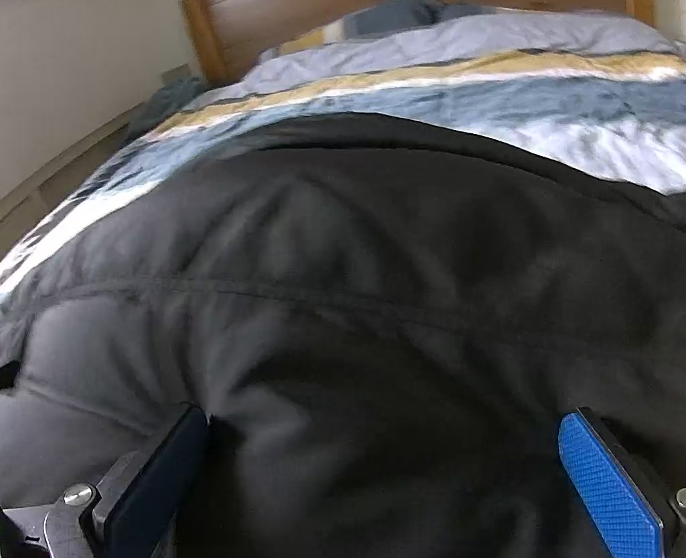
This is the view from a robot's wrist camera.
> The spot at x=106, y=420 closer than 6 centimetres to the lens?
No.
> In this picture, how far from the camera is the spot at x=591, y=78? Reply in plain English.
The camera is separated from the spot at x=591, y=78 by 69.1 centimetres.
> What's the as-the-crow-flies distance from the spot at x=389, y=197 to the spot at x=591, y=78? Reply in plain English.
Measured point to point, the spot at x=389, y=197 and the spot at x=591, y=78 are 85.3 centimetres apart.
